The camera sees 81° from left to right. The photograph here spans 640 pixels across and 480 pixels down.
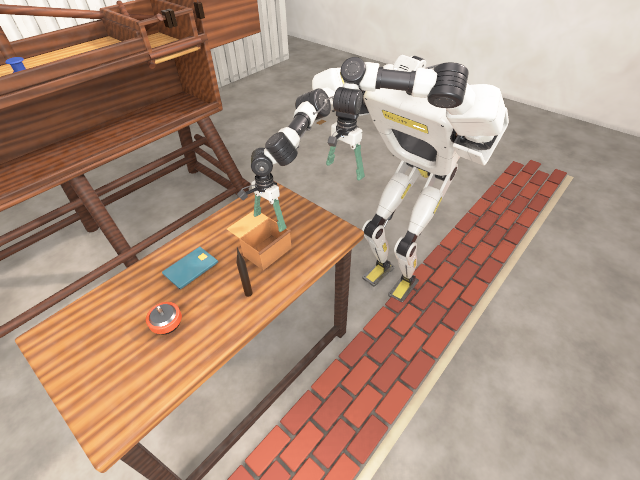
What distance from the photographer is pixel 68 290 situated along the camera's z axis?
7.203 feet

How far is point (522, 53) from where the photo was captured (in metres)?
3.919

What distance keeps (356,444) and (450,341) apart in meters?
0.791

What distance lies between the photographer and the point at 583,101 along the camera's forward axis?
3794mm

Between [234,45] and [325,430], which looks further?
[234,45]

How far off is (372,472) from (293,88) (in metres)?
4.080

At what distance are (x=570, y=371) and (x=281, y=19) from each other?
4858 mm

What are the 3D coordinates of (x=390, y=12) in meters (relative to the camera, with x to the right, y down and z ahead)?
(0.867, -2.799, 4.613)

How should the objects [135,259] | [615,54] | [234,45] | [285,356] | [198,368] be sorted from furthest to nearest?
[234,45]
[615,54]
[135,259]
[285,356]
[198,368]

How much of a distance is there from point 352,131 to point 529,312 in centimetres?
177.8

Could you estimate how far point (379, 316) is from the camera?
2.252 meters

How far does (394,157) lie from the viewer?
136.44 inches

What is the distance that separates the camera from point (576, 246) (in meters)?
2.653

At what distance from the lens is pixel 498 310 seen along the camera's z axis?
229.1 centimetres

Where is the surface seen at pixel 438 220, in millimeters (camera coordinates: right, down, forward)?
(904, -149, 2861)

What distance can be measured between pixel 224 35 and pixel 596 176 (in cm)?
318.5

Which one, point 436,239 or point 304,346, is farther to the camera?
point 436,239

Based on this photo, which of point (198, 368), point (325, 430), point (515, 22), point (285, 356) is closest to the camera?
point (198, 368)

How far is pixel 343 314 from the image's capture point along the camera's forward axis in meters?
2.005

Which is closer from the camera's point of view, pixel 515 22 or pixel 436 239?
pixel 436 239

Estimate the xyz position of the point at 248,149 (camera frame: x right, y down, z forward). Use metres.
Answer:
(-0.686, -0.868, 3.596)

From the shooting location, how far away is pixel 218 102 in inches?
100.92

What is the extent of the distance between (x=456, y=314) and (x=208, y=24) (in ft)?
7.520
